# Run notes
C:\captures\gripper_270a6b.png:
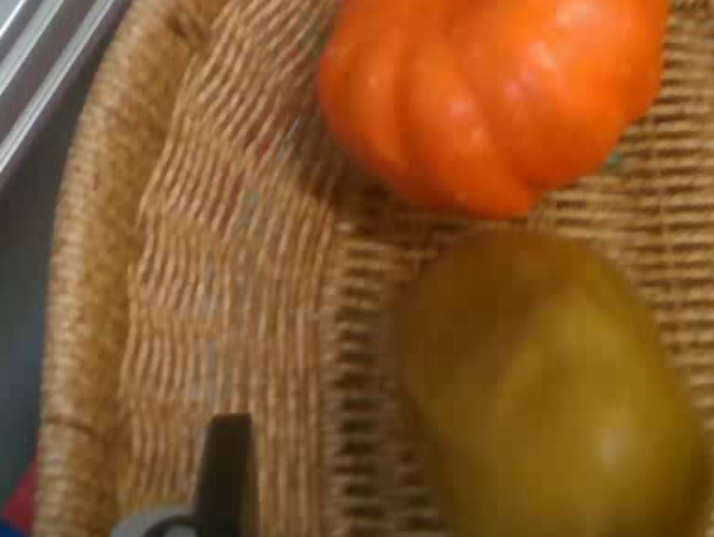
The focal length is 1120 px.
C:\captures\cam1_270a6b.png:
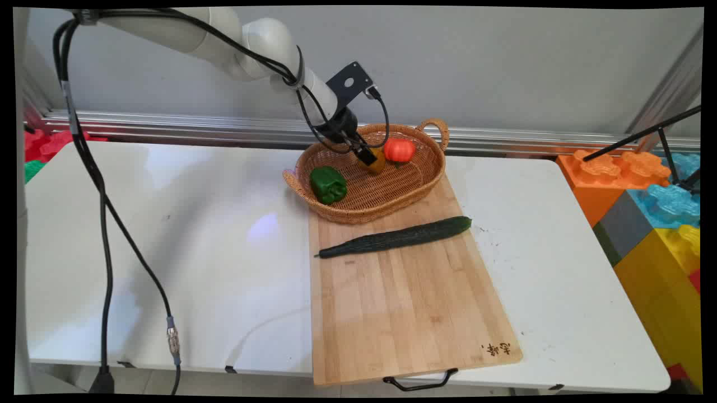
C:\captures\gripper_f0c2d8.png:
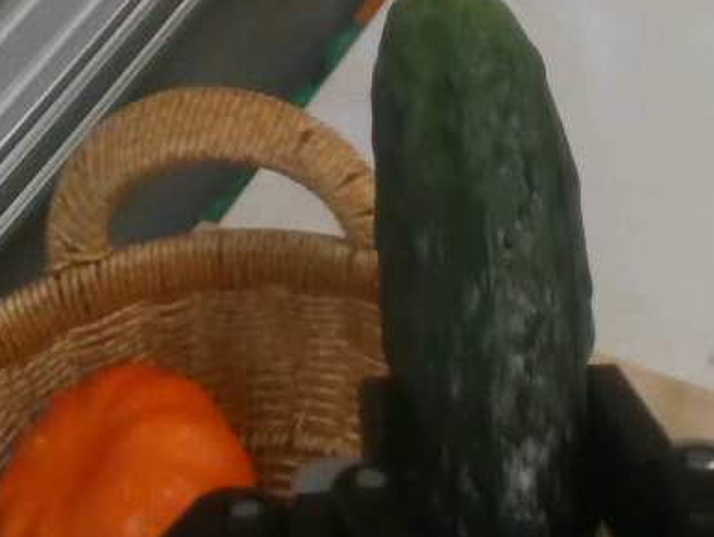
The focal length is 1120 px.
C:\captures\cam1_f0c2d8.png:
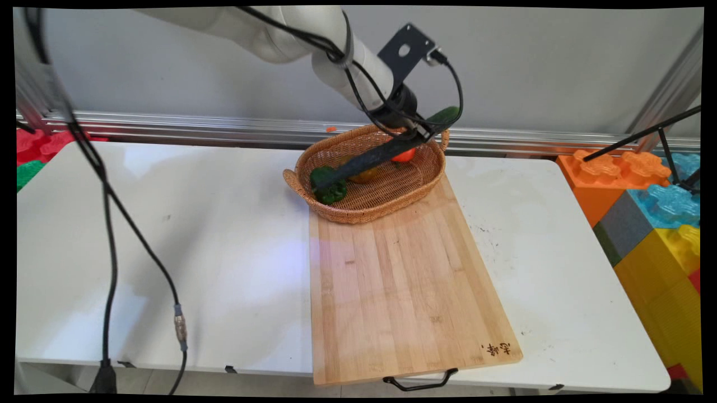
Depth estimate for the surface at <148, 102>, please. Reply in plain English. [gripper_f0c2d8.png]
342 millimeters or so.

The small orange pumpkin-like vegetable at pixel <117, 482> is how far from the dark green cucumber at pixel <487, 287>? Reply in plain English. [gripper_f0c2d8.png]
approx 184 millimeters

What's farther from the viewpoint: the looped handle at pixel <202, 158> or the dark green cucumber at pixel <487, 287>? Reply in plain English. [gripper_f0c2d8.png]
The looped handle.

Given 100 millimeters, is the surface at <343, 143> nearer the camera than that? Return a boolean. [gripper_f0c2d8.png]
false

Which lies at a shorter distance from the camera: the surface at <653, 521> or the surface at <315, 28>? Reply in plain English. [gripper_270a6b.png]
The surface at <653, 521> is in front.

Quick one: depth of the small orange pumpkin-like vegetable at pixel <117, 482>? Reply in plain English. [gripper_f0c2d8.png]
Approximately 315 millimeters.

